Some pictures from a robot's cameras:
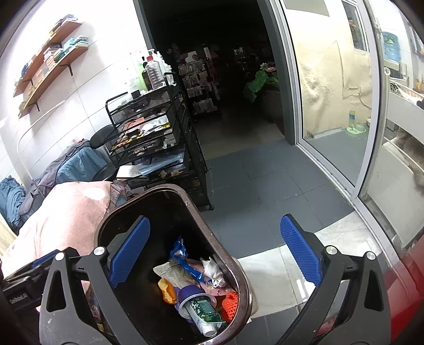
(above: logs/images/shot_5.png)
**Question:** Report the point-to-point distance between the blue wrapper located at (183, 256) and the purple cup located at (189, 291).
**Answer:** Approx. 92 mm

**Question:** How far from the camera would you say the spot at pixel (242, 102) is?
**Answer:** Approx. 3065 mm

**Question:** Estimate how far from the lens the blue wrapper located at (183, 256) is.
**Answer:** Approx. 360 mm

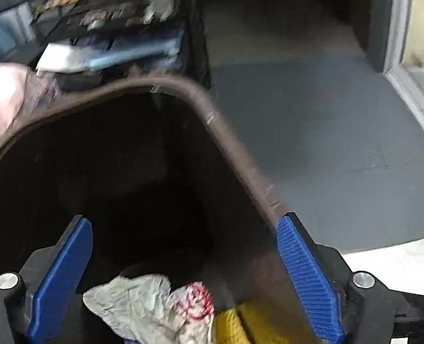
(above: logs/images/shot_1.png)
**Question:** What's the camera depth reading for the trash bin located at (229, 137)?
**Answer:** Approx. 220 mm

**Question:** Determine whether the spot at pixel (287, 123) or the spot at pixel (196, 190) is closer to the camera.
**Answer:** The spot at pixel (196, 190)

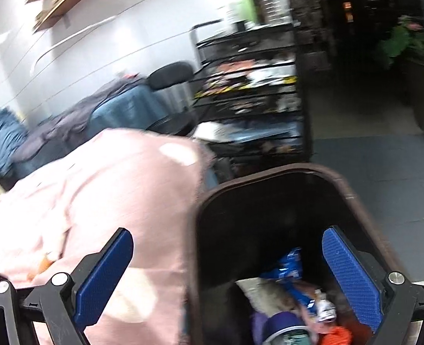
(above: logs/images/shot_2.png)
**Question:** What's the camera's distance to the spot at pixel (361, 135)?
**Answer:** Approx. 1413 mm

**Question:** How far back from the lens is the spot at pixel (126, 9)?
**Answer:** Approx. 1172 mm

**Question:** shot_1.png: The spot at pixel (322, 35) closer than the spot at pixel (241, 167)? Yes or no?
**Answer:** No

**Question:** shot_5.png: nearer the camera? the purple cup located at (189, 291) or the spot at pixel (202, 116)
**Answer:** The purple cup located at (189, 291)

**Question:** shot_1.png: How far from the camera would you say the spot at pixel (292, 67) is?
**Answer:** Approx. 1487 mm

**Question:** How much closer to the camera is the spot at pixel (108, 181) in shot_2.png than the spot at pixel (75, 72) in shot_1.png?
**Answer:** 318 mm

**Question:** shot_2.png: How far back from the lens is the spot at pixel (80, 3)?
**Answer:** Approx. 1201 mm

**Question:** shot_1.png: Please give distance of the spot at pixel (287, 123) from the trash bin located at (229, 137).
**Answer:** Approx. 1033 mm

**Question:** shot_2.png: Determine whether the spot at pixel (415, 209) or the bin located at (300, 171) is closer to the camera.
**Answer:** The bin located at (300, 171)

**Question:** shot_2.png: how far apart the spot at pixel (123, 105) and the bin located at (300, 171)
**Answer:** Approx. 1051 mm

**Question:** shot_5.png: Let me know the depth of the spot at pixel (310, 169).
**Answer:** Approx. 1144 mm

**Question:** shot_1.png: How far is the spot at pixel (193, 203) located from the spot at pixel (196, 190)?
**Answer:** Approx. 29 mm

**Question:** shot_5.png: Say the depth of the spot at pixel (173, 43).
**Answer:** Approx. 2272 mm

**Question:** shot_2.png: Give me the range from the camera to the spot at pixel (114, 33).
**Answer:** Approx. 1308 mm

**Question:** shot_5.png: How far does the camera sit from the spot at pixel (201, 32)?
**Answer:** Approx. 2188 mm

